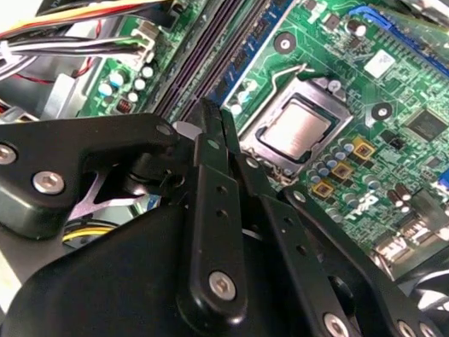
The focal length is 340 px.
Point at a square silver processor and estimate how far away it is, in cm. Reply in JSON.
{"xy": [300, 128], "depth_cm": 20.5}
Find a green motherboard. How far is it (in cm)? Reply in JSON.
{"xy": [371, 176], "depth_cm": 22.4}
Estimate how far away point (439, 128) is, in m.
0.203
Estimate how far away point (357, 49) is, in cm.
18.4
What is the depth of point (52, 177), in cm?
7.6
